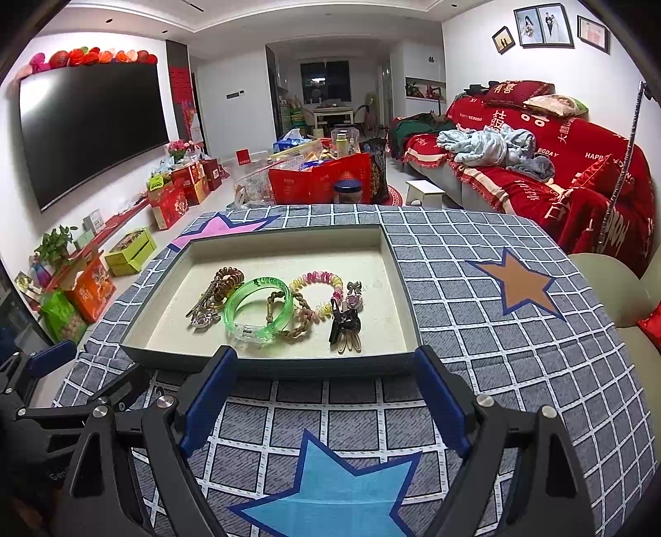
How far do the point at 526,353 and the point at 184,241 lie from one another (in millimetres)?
540

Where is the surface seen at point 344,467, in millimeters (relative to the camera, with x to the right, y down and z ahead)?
(15, 128, 142)

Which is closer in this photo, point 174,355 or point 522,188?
point 174,355

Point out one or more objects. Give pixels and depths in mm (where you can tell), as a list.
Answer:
- green translucent bangle (257,308)
- shallow grey tray (165,276): 289 mm
- braided band (297,318)
- red-covered sofa (537,148)

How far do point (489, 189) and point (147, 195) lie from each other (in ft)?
8.459

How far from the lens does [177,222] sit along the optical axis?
200.5cm

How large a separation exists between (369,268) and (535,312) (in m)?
0.223

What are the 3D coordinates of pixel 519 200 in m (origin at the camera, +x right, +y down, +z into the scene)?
(0.849, -0.355, 0.815)

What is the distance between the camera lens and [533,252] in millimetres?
321

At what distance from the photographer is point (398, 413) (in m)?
0.171

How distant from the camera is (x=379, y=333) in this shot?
0.762 ft

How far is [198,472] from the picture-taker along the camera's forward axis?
0.444ft

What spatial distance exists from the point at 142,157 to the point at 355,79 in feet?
15.125

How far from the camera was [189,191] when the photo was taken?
7.224 feet

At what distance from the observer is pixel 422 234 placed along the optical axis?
380mm

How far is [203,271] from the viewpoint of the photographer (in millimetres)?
340

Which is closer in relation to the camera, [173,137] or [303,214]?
[303,214]

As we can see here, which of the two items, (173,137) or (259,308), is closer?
(259,308)
